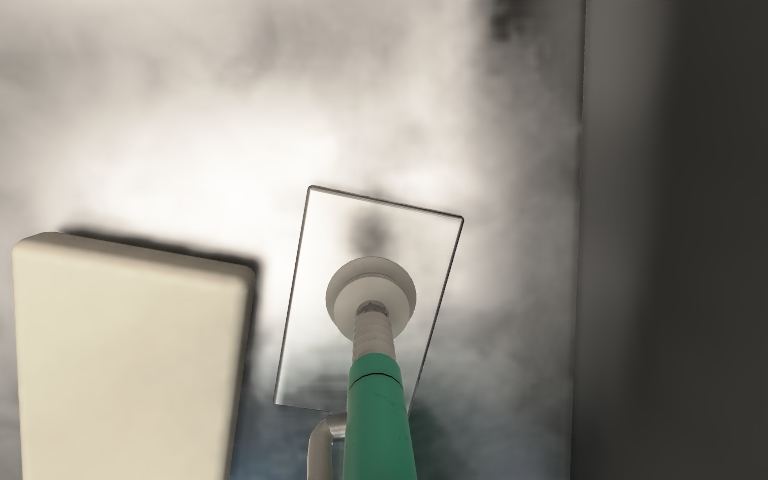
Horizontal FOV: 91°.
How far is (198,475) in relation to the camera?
256mm

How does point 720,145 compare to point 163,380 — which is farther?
point 163,380

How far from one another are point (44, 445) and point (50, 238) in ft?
0.447

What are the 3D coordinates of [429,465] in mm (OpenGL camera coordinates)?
(36, -179, -303)

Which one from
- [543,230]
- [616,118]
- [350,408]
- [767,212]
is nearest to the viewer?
[350,408]

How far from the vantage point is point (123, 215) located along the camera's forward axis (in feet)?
0.769

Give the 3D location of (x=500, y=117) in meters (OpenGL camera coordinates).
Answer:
(0.071, 0.074, -0.230)

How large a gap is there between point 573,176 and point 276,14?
20.1 cm

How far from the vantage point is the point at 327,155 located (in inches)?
9.10

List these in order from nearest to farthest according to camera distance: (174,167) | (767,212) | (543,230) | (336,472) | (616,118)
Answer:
1. (767,212)
2. (616,118)
3. (174,167)
4. (543,230)
5. (336,472)

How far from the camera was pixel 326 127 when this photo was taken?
8.92 inches

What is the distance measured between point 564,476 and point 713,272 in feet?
0.796

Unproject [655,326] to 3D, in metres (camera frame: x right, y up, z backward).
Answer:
(0.136, -0.043, -0.191)

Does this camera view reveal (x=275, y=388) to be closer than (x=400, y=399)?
No

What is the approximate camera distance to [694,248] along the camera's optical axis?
16.2 cm

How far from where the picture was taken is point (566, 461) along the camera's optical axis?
1.015ft

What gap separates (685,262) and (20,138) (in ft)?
1.156

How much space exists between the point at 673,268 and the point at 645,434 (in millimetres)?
101

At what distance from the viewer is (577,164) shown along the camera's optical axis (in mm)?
241

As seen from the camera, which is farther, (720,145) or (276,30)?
(276,30)

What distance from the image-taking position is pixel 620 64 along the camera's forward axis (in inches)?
7.59

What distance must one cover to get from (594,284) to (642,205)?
6.9cm

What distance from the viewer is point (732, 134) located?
139 mm
